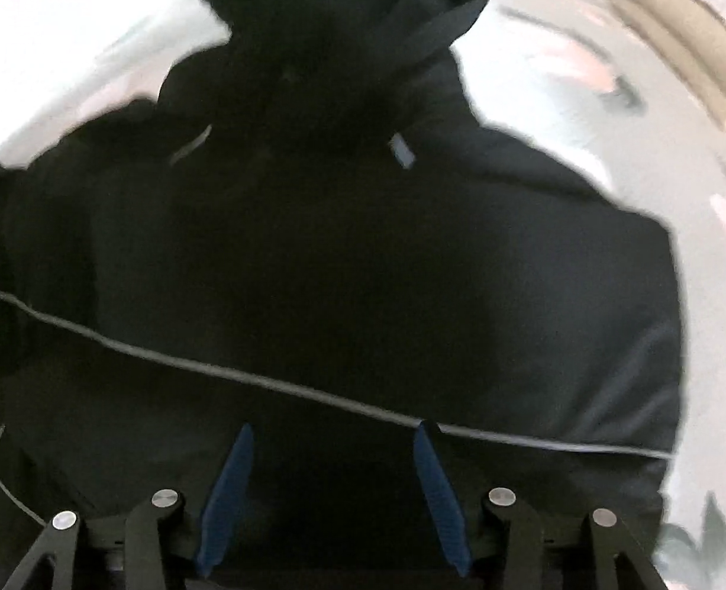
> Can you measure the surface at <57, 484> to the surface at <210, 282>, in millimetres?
Close to 151 mm.
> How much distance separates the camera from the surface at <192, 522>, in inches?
Estimated at 2.5 in.
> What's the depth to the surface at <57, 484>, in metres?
0.128 m.
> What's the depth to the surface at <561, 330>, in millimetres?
About 157 mm.
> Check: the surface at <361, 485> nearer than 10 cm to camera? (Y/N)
N
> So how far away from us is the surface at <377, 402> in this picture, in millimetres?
150 mm or so.
